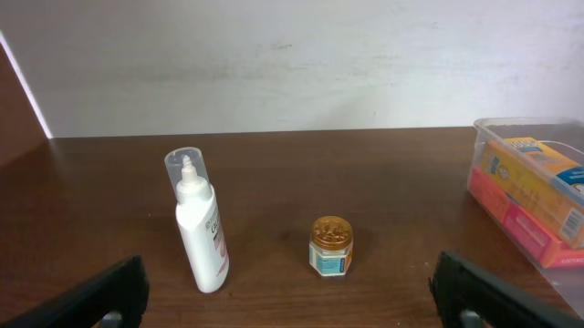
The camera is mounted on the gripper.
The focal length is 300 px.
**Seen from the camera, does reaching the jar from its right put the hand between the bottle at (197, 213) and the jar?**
no

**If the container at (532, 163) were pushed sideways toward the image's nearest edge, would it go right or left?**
right

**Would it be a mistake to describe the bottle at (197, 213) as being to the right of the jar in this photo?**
yes

